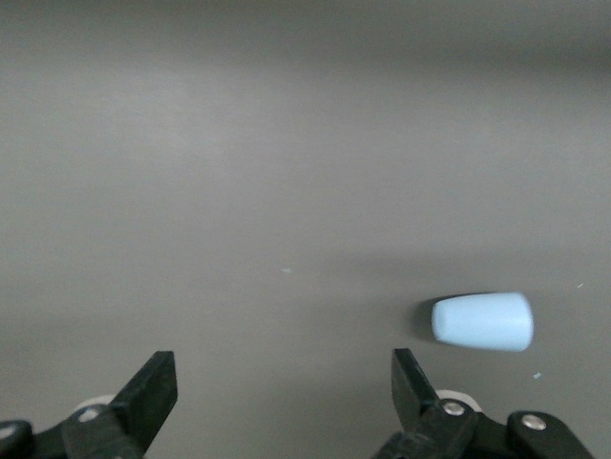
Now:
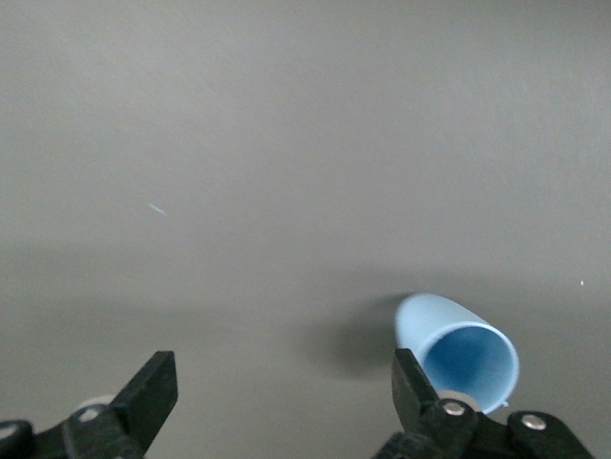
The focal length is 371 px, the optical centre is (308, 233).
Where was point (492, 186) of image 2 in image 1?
[512, 229]
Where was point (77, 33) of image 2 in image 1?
[226, 162]
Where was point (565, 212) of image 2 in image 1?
[564, 240]
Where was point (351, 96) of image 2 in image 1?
[412, 181]
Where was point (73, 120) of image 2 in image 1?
[226, 218]
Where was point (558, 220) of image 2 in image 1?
[559, 246]
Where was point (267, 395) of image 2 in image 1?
[371, 390]
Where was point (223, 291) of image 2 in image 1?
[335, 321]
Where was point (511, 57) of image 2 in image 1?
[515, 143]
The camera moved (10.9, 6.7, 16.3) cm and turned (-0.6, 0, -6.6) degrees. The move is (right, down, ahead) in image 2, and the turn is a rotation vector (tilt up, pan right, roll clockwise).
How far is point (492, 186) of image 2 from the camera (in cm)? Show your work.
Same point in image 1: (512, 229)
Lens distortion: small
Without the rotation = (512, 229) rotated by (0.6, 0, 6.6) degrees = (511, 249)
Shift in y = 249 - 186 = 63 px
Pixels from centre = 249 - 233 = 16 px
Depth = (focal length × move down - pixels from centre × move ahead) / shift = (371 × 6.7 - 16 × 16.3) / 63 = (2485.7 - 260.8) / 63 = 2224.9 / 63 = 35.3 cm
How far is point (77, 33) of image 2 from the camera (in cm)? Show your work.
Same point in image 1: (226, 162)
Lens distortion: small
Without the rotation = (226, 162) rotated by (0.6, 0, 6.6) degrees = (235, 149)
Shift in x = 235 - 77 = 158 px
Pixels from centre = 235 - 308 = -73 px
Depth = (focal length × move right - pixels from centre × move ahead) / shift = (371 × 10.9 - (-73) × 16.3) / 158 = (4043.9 - (-1189.9)) / 158 = 5233.8 / 158 = 33.1 cm
